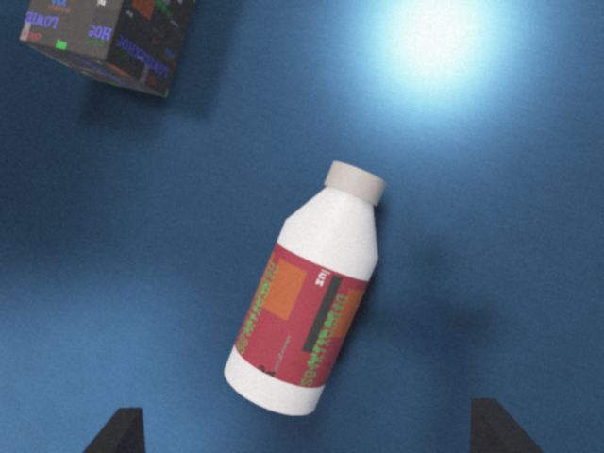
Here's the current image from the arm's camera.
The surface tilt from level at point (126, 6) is 89°.
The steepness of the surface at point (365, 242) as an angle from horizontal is 61°.
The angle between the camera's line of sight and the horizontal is 74°.
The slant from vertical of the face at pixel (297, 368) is 58°.
